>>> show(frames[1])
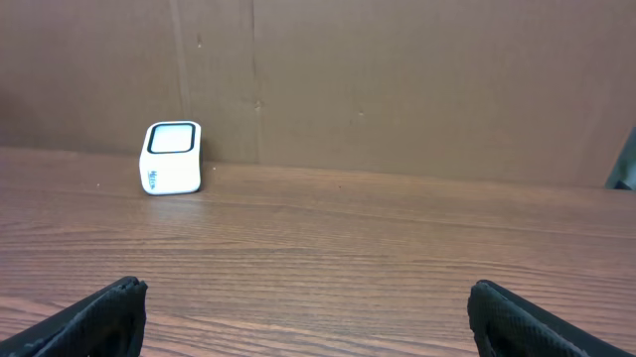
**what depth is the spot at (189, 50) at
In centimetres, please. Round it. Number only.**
57

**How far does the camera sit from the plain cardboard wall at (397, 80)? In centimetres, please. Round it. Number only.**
55

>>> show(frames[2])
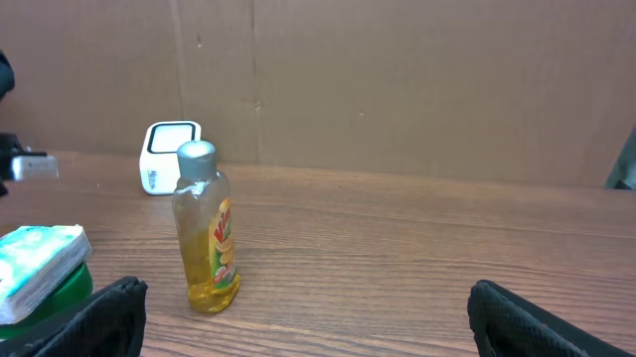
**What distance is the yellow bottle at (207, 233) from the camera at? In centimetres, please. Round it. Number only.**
28

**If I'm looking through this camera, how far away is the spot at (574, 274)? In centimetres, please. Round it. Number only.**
38

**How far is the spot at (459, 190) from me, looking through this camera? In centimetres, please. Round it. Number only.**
57

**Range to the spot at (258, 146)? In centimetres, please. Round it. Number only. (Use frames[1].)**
64

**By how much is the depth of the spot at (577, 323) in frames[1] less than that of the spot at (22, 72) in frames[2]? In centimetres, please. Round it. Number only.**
31

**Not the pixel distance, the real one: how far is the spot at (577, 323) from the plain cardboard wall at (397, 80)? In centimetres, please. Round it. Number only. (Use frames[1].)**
41

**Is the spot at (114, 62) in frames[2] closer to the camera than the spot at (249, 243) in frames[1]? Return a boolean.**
false

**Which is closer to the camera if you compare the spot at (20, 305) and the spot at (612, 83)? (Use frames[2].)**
spot at (20, 305)

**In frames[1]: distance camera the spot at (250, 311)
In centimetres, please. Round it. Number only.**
32

